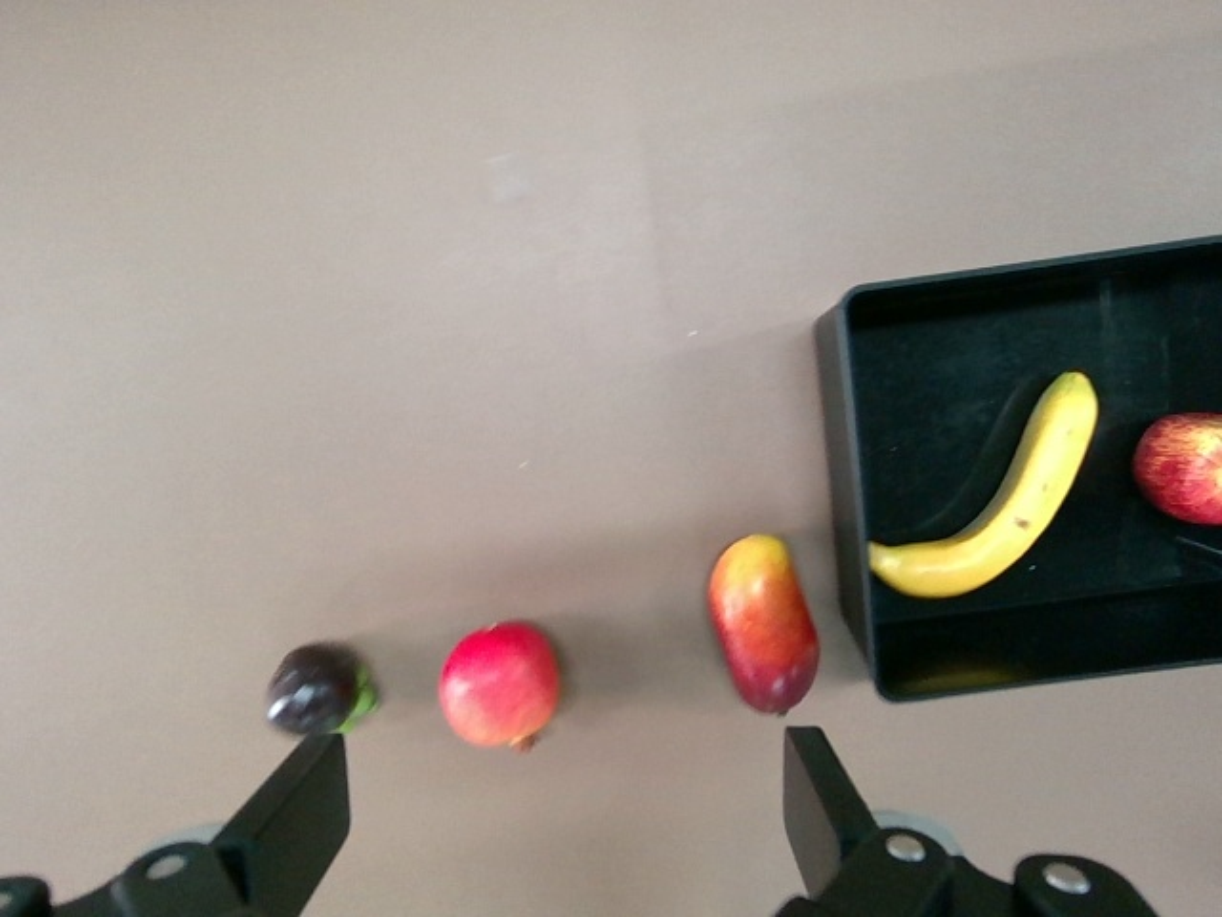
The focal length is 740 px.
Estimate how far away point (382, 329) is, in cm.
49.9
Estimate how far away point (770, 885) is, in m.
0.555
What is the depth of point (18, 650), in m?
0.538
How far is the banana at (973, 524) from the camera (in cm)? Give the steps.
Real size: about 16.9 cm
Endpoints: (899, 590), (1097, 416)
Apparent size = sqrt((1097 - 899)^2 + (590 - 416)^2) = 264 px
Distance from the camera = focal length * real size / apparent size = 740 * 16.9 / 264 = 47.4 cm
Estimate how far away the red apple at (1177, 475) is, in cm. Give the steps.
Real size: about 6.6 cm
Endpoints: (1177, 415), (1177, 518)
Apparent size = 518 - 415 = 103 px
Distance from the camera = focal length * real size / apparent size = 740 * 6.6 / 103 = 47.4 cm
